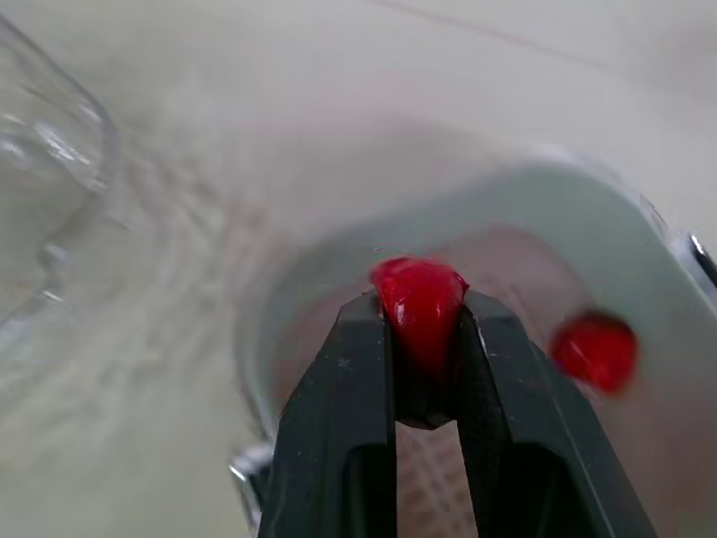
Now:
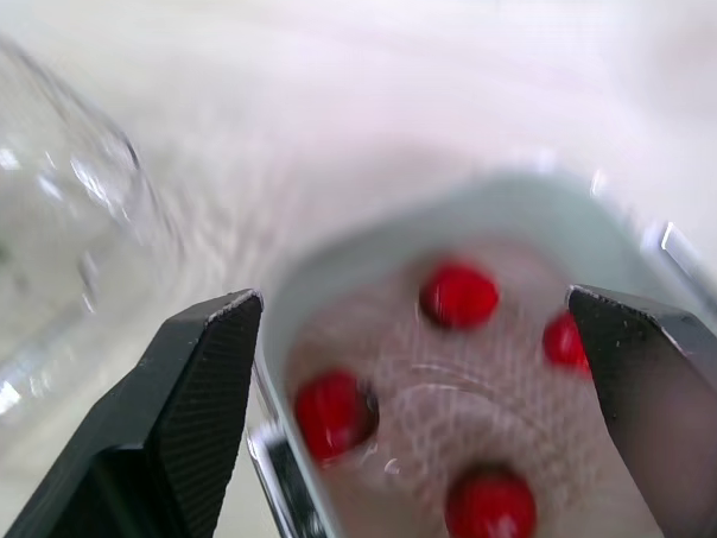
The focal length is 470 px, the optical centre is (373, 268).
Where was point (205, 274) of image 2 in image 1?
[188, 257]
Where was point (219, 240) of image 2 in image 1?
[203, 218]
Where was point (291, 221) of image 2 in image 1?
[284, 200]
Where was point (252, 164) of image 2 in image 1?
[241, 134]
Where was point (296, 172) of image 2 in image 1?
[290, 145]
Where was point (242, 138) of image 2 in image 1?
[230, 103]
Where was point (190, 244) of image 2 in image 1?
[171, 221]
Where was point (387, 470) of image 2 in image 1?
hidden
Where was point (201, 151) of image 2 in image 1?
[183, 116]
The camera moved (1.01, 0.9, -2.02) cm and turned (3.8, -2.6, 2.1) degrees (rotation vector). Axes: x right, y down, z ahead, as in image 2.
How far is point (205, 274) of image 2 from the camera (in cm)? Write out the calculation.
In image 1: (188, 257)
Lens distortion: small
With the camera's turn undone = (188, 257) rotated by (-3.8, 2.6, -2.1) degrees = (212, 294)
Shift in y = 294 - 274 = 20 px
Pixels from centre = 294 - 268 = 26 px
Depth = (focal length * move down - pixels from centre * move ahead) / shift = (470 * 0.9 - 26 * (-2.02)) / 20 = (423 - (-52.52)) / 20 = 475.52 / 20 = 23.8 cm
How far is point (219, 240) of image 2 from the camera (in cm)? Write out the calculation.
In image 1: (203, 218)
Lens distortion: small
With the camera's turn undone = (203, 218) rotated by (-3.8, 2.6, -2.1) degrees = (226, 256)
Shift in y = 256 - 240 = 16 px
Pixels from centre = 256 - 268 = -12 px
Depth = (focal length * move down - pixels from centre * move ahead) / shift = (470 * 0.9 - (-12) * (-2.02)) / 16 = (423 - 24.24) / 16 = 398.76 / 16 = 24.9 cm
